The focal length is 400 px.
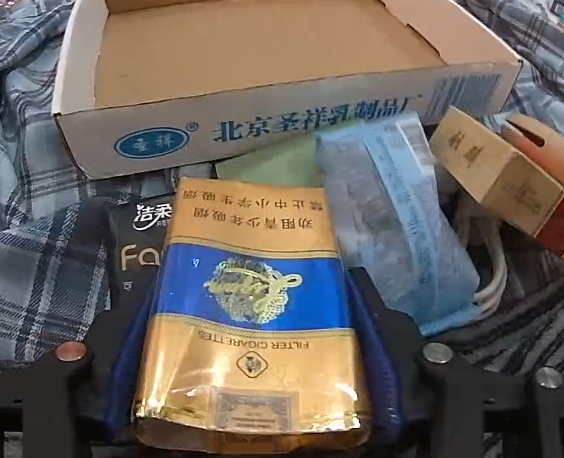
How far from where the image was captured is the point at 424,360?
0.260ft

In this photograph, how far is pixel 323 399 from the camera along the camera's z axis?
85mm

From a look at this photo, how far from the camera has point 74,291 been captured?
15.0 centimetres

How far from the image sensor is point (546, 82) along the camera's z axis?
0.857ft

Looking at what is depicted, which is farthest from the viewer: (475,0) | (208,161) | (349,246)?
(475,0)

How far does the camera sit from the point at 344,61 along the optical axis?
241mm

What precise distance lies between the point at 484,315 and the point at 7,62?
0.299 meters

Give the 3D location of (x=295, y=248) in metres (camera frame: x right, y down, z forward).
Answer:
(0.004, 0.006, 0.116)

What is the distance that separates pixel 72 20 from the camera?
0.177 m

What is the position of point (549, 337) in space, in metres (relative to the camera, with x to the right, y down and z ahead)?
(0.107, 0.047, 0.131)

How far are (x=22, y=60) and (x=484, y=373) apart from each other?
0.303 m

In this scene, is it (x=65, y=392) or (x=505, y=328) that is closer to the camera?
(x=65, y=392)

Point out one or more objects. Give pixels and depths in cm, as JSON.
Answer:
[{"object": "pale blue plastic packet", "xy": [395, 218], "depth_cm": 12.5}, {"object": "gold-and-blue cigarette pack", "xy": [248, 310], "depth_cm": 9.9}, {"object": "open cardboard box", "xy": [284, 127], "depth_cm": 17.1}, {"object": "gold-and-red cigarette box", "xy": [526, 185], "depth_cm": 12.1}, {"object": "dark tissue pack", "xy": [137, 251], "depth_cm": 14.0}]

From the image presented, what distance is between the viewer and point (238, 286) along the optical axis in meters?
0.103

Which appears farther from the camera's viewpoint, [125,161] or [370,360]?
[125,161]

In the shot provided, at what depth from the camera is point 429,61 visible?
0.247m

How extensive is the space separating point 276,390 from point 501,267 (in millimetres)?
116

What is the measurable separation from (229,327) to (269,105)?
0.098 meters
